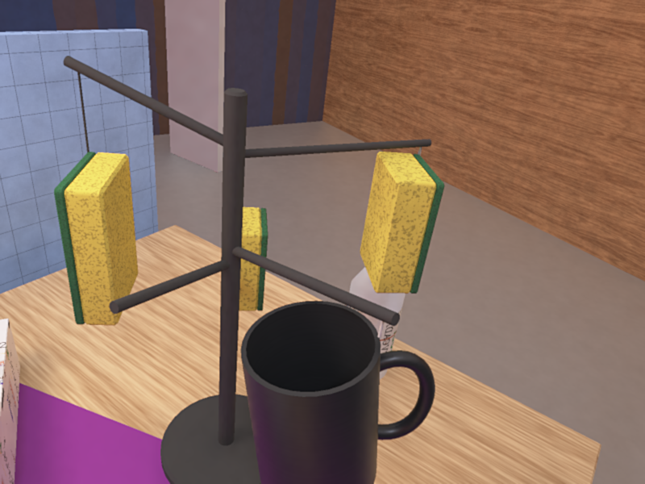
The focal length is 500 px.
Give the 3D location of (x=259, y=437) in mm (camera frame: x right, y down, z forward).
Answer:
(-37, 114, 289)

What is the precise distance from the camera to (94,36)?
713 millimetres

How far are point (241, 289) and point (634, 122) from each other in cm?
254.4

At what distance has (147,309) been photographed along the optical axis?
677 mm

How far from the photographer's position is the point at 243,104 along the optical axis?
12.89 inches

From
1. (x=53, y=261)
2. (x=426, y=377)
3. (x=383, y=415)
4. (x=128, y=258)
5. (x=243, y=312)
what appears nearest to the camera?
(x=426, y=377)

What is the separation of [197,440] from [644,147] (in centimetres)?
260.2

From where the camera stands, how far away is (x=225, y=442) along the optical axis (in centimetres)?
48.4

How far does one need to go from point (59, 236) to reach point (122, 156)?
19.39 inches

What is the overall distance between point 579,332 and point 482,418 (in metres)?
1.727

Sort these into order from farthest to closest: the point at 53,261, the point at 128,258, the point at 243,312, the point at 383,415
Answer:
the point at 53,261
the point at 243,312
the point at 383,415
the point at 128,258

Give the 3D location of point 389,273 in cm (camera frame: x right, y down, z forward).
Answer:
(5.4, 2.5, 40.0)

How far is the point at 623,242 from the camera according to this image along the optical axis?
8.345 ft

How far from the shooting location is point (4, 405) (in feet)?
1.469

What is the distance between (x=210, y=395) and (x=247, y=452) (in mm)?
97

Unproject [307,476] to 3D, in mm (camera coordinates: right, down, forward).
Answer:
(-8, 133, 282)

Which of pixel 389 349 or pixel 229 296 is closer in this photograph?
pixel 229 296

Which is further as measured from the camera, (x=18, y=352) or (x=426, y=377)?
(x=18, y=352)

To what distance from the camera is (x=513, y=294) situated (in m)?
2.250

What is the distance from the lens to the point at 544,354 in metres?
1.902

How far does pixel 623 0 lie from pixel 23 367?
2.789m

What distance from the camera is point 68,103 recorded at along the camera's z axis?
718mm

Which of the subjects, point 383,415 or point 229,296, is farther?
point 383,415
